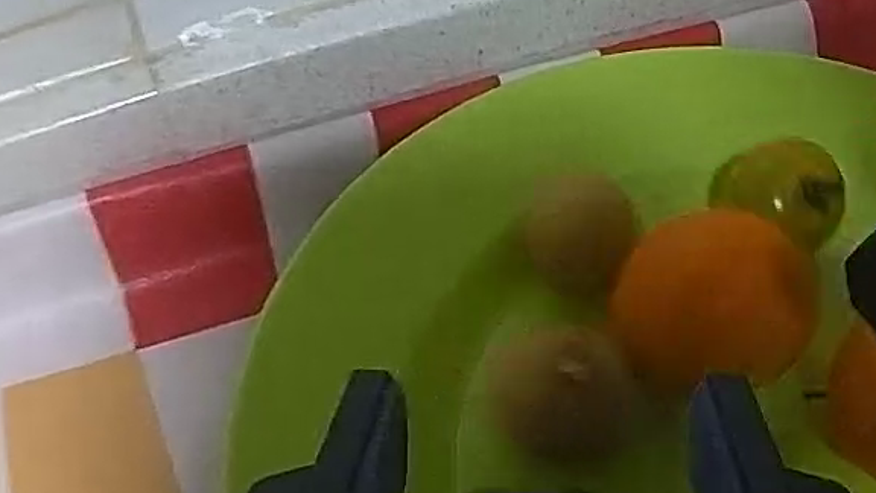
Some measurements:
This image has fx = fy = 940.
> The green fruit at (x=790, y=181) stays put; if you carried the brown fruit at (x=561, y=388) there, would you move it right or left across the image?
right
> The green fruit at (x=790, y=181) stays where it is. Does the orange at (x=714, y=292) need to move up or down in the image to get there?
up
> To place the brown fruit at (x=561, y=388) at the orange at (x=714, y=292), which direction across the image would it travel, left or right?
right
